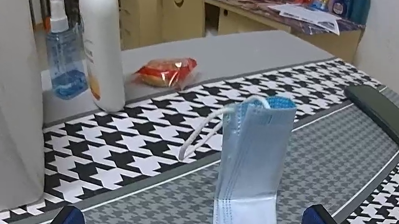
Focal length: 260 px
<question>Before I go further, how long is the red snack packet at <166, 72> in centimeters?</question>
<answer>7.5 centimeters</answer>
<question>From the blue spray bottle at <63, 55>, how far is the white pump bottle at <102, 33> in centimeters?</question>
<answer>8.5 centimeters</answer>
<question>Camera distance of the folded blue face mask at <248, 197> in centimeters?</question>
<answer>19.5 centimeters</answer>
